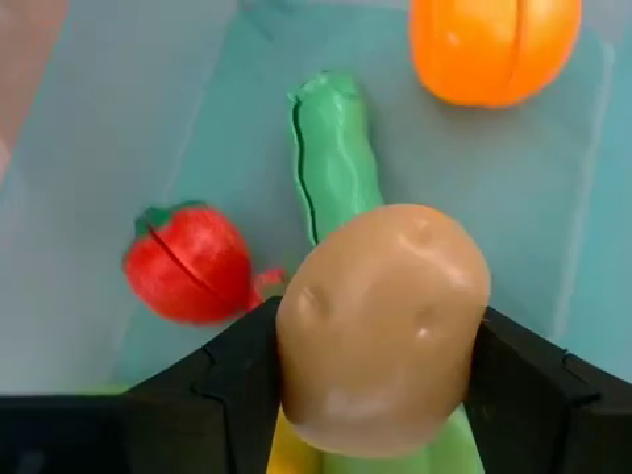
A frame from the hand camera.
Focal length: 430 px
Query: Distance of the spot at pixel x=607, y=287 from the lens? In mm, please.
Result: approximately 141 mm
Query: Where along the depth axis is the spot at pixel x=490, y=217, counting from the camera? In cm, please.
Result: approximately 15.6 cm
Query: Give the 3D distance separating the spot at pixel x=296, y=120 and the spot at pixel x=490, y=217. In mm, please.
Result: approximately 80 mm
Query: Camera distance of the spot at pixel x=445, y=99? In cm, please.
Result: approximately 15.5 cm
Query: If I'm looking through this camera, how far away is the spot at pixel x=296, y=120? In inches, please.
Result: approximately 6.2 in
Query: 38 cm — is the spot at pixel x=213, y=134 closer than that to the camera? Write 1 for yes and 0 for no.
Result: 1
